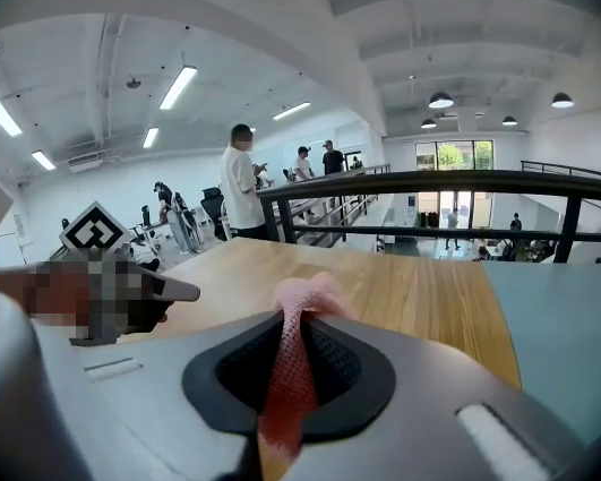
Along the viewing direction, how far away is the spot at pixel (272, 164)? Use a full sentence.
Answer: The spot at pixel (272, 164) appears at a camera distance of 597 centimetres.
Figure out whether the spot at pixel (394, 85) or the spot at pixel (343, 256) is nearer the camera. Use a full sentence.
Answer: Of the two, the spot at pixel (343, 256) and the spot at pixel (394, 85), the one nearest the camera is the spot at pixel (343, 256).
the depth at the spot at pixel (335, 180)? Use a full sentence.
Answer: The estimated depth of the spot at pixel (335, 180) from the camera is 76 centimetres.
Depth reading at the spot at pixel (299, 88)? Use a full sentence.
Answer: The distance from the camera to the spot at pixel (299, 88) is 399 centimetres.
